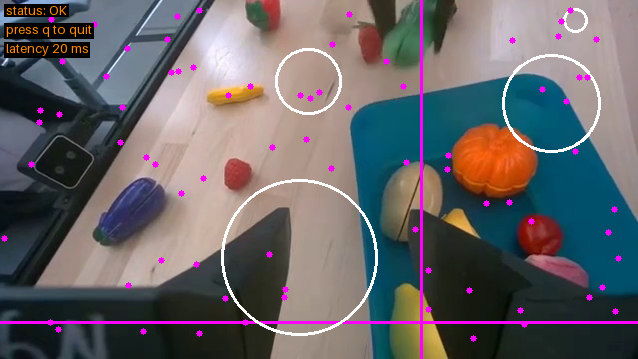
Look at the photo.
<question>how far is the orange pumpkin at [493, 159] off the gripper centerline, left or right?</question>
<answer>right: 10.3 cm</answer>
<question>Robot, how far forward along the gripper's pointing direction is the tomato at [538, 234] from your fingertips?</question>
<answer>approx. 8.1 cm</answer>
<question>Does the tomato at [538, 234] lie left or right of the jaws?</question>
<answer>right</answer>
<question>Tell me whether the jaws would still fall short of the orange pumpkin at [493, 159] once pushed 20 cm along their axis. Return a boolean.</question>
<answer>false</answer>
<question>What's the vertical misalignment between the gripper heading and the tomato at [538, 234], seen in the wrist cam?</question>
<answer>down: 4.8 cm</answer>
